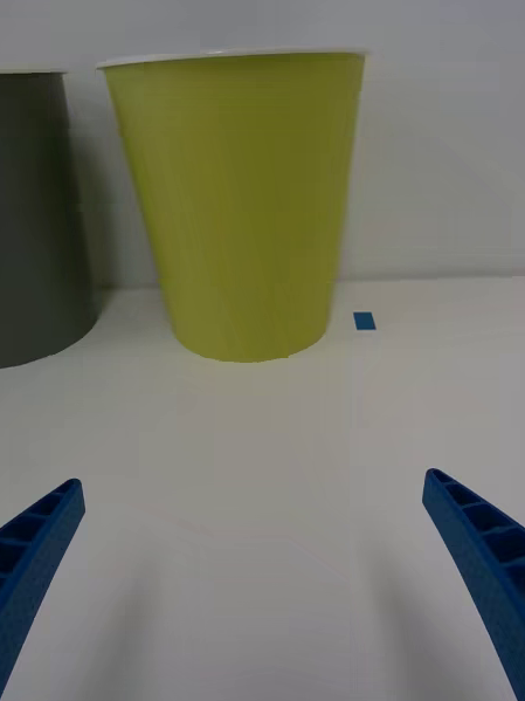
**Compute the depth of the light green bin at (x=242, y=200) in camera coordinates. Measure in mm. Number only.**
324

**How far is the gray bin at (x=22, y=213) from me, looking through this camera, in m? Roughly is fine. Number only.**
0.36

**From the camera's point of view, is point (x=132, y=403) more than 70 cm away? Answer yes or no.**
no

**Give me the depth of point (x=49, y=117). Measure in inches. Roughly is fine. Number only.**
14

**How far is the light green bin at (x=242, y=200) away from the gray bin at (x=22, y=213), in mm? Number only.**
179

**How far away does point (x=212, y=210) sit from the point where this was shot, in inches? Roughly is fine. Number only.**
13

